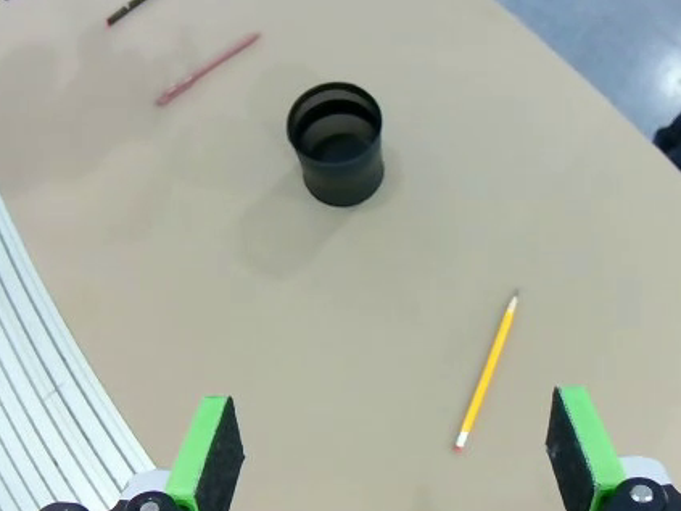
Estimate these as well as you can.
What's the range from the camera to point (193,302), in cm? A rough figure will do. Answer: About 56 centimetres.
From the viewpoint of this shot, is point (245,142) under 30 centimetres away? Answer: No.
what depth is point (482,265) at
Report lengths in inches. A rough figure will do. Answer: About 21 inches.
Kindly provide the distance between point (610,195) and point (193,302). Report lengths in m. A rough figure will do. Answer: About 0.43 metres.
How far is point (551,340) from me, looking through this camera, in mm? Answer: About 517 millimetres.
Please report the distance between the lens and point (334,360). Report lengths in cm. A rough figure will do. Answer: About 53 centimetres.
